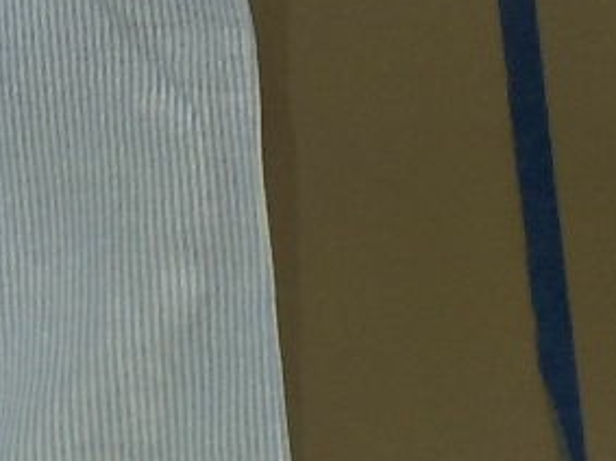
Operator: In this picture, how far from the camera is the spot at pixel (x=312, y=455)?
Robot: 28.1 centimeters.
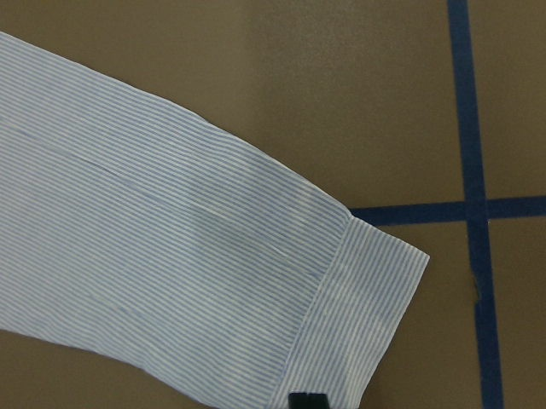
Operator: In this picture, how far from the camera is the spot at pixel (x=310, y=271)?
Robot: 20.5 centimeters.
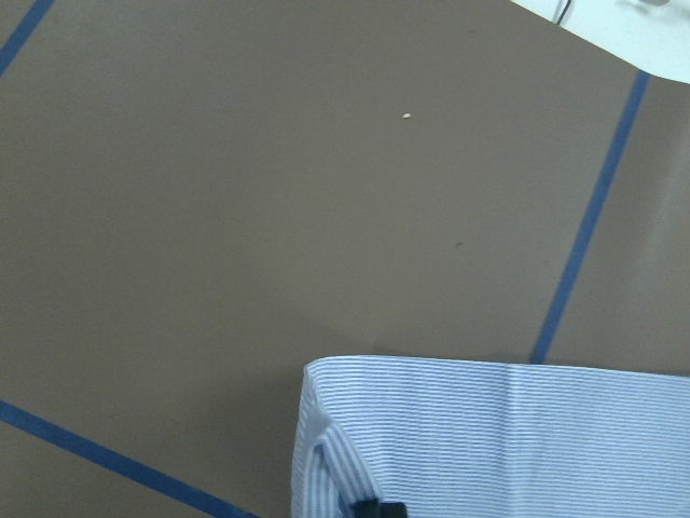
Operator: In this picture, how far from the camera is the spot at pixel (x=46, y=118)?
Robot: 31.1 centimeters.
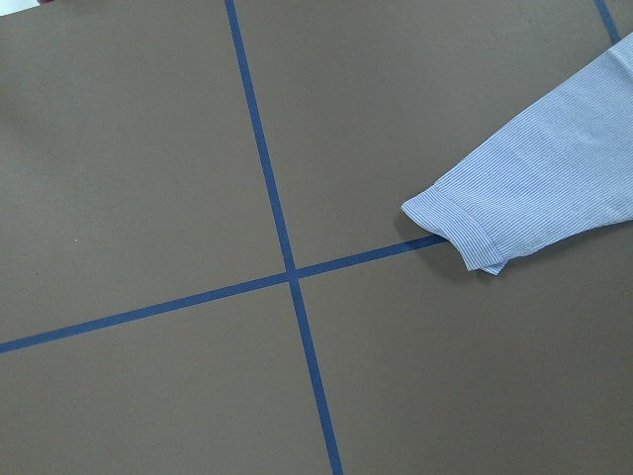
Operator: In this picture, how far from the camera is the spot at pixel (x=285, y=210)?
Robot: 48.3 centimeters.
